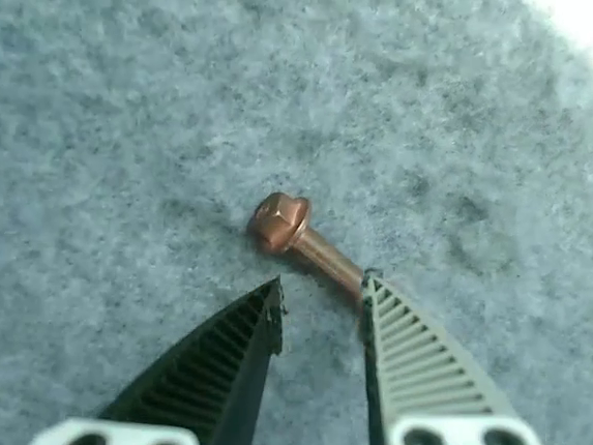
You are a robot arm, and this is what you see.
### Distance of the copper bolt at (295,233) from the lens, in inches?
Approximately 5.1 in.

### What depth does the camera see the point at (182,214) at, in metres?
Depth: 0.132 m.

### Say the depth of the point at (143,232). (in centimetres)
It's about 13.0 cm away.

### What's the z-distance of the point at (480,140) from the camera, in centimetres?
Depth: 15.1 cm.

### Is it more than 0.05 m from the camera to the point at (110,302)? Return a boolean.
True

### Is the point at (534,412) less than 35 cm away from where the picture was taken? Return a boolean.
True

